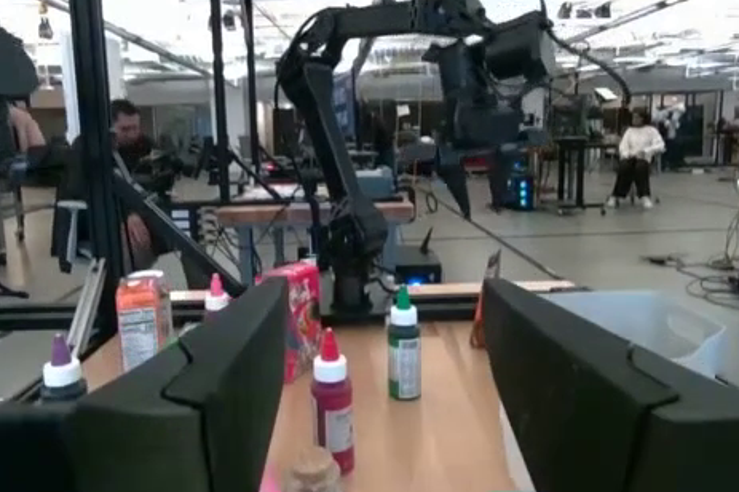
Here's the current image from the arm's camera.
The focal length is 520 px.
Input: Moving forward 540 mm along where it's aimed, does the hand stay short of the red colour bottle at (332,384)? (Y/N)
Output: N.
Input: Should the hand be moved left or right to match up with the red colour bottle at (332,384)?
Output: Left.
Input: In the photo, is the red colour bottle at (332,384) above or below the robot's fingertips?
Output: Below.
